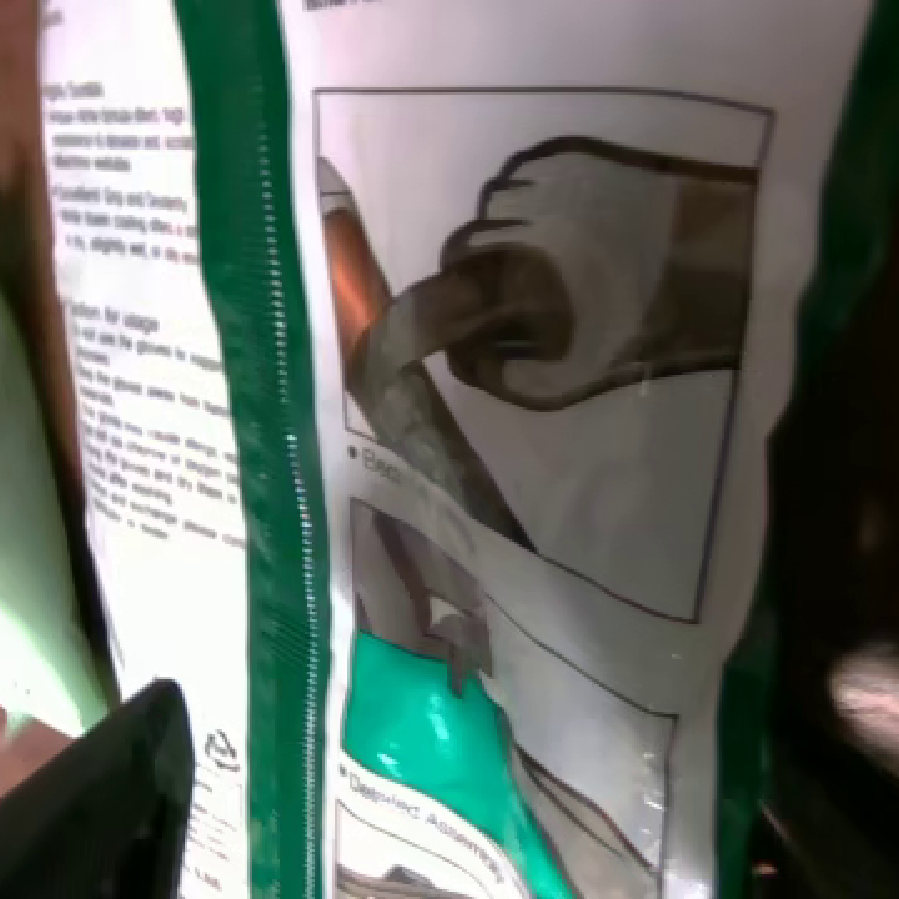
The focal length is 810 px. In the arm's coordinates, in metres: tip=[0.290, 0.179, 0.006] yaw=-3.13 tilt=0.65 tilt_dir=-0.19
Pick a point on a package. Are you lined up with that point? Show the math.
Package: pixel (455, 228)
Spot straight below the gripper: (493, 691)
Offset right in the picture ≈ -0.007 m
Offset up in the picture ≈ 0.057 m
Picture right, in the arm's axes = (cos(yaw), sin(yaw)) = (cos(-3.13), sin(-3.13)) = (-1.000, -0.012)
Picture up, in the arm's axes = (-sin(yaw), cos(yaw)) = (0.012, -1.000)
Move = offset right × picture right + offset up × picture up = -0.007 × (-1.000, -0.012) + 0.057 × (0.012, -1.000) = (0.008, -0.057) m
Goal = tip + move = (0.290, 0.179) + (0.008, -0.057) = (0.298, 0.122) m
Length of the move = √(0.008² + (-0.057)²) = 0.058 m
Lined up (within 0.02 m)? 0.058 ≥ 0.02, so no
